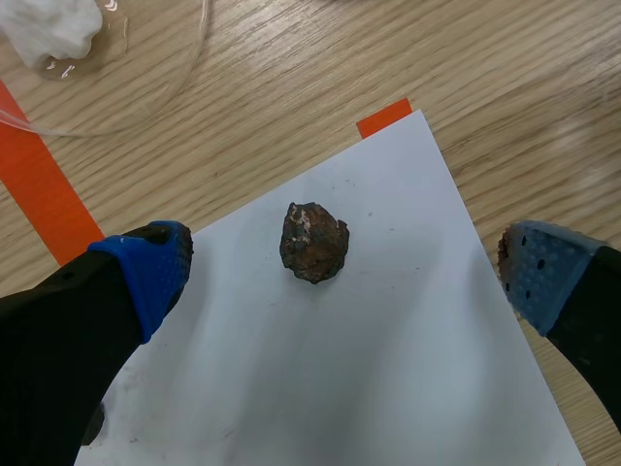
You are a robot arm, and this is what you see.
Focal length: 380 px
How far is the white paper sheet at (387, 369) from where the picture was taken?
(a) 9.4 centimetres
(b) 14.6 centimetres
b
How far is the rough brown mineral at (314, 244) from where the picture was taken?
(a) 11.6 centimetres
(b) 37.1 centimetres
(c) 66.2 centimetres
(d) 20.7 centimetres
a
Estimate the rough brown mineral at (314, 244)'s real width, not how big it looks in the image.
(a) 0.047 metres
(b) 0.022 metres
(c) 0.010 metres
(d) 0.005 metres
b
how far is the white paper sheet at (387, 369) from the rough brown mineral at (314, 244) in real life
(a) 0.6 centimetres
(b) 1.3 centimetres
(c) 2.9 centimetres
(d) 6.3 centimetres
d
